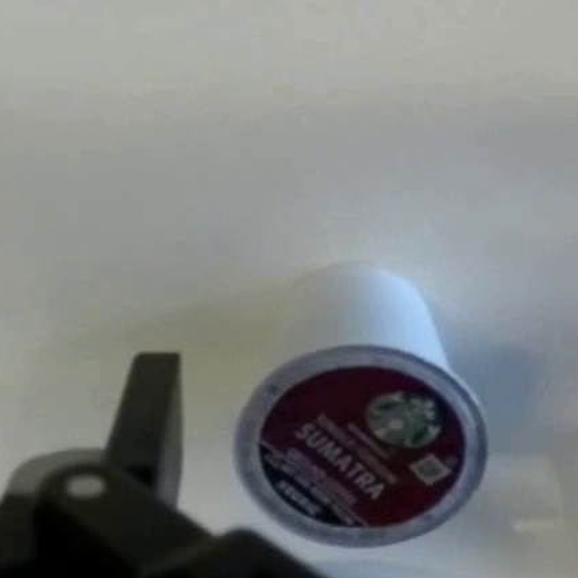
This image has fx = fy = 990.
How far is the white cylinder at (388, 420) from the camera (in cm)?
19.3
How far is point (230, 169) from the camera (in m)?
0.21
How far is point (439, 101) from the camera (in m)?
0.20
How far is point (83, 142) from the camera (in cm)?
21.4
